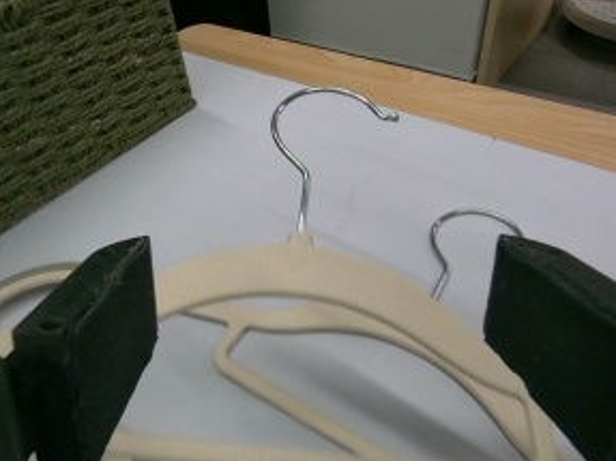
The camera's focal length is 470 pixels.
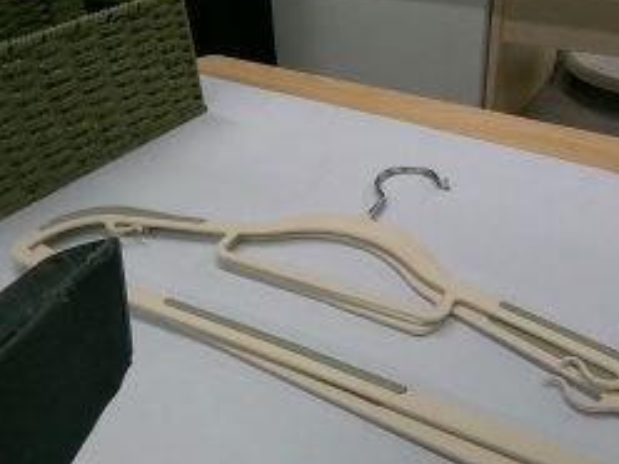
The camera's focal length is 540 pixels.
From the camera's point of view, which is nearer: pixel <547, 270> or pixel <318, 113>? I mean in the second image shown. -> pixel <547, 270>
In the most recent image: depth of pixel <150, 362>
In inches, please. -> around 11.6 in
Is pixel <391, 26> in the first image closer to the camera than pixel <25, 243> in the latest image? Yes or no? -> no
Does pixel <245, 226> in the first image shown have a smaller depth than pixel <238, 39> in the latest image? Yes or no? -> yes
